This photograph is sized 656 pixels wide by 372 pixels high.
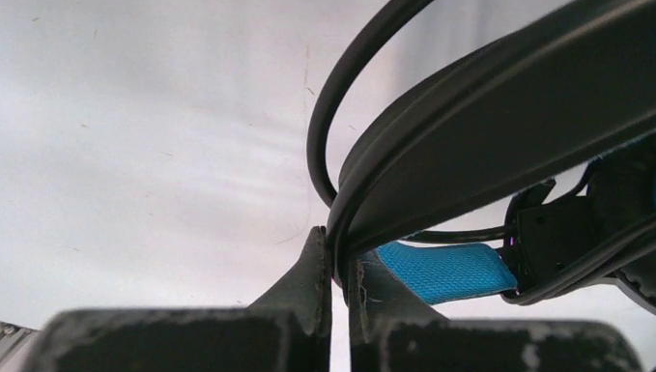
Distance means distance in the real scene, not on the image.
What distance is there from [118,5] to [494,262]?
26.0cm

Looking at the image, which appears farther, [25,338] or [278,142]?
[25,338]

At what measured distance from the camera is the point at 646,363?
0.330 metres

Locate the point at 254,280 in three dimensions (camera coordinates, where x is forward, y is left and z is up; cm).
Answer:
(37.8, 6.5, -8.5)

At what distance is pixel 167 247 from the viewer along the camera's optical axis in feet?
1.240

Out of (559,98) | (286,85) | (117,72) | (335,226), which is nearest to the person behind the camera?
(559,98)

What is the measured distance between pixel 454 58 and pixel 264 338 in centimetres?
22.8

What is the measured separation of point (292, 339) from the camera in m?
0.040

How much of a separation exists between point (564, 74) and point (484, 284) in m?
0.121

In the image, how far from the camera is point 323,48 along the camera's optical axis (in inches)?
9.65

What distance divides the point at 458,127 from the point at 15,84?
1.132 ft

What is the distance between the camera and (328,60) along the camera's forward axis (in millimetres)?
248

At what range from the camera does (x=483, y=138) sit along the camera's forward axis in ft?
0.273

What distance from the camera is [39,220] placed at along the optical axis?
39.6cm

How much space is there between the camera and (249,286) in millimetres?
384

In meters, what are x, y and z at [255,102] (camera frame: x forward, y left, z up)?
(0.275, 0.047, 0.055)

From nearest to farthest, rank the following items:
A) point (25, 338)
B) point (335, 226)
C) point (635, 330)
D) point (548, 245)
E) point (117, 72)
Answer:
point (335, 226), point (548, 245), point (117, 72), point (635, 330), point (25, 338)

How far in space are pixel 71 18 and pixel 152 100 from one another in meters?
0.067

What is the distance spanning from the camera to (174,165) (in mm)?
321

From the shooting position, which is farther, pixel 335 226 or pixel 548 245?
pixel 548 245

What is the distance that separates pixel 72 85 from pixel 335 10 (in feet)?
0.652

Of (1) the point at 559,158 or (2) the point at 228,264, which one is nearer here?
(1) the point at 559,158

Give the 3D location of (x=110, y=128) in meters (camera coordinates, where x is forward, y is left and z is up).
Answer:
(0.315, 0.161, 0.043)
